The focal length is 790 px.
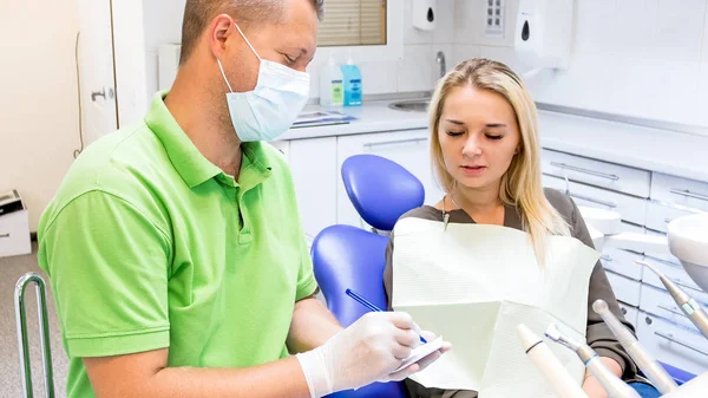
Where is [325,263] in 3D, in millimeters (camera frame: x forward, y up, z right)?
(1679, -137, -61)

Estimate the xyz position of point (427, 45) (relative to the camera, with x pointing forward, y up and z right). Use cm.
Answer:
(417, 81, 39)

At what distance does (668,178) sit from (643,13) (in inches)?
34.4

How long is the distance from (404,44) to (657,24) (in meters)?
1.33

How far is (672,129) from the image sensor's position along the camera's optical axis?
10.5ft

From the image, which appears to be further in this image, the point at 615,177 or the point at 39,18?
the point at 39,18

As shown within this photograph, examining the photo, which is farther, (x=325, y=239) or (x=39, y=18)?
(x=39, y=18)

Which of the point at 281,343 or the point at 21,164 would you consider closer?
the point at 281,343

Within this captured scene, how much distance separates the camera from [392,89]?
4090 millimetres

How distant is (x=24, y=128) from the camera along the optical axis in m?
4.37

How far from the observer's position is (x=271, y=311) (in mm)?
1319

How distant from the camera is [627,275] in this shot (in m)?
2.87

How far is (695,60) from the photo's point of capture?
3.04m

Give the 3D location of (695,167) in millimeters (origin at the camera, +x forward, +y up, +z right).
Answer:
(2574, 103, 1109)

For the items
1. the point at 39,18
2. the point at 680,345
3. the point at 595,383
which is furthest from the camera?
the point at 39,18

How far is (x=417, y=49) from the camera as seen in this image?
4.12 metres

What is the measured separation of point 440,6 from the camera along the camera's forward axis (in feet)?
13.6

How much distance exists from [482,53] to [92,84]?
6.55ft

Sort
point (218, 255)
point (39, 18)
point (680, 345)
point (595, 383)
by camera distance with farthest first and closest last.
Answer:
1. point (39, 18)
2. point (680, 345)
3. point (595, 383)
4. point (218, 255)

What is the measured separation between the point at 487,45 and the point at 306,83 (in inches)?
112

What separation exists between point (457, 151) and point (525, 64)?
86.5 inches

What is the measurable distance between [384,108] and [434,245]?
218cm

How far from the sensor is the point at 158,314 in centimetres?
110
